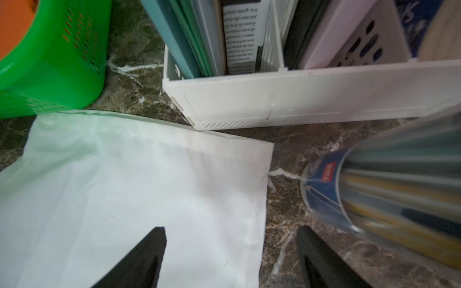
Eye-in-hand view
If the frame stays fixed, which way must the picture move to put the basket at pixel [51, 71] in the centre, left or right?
Right.

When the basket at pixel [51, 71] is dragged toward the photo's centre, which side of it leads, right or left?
Right.

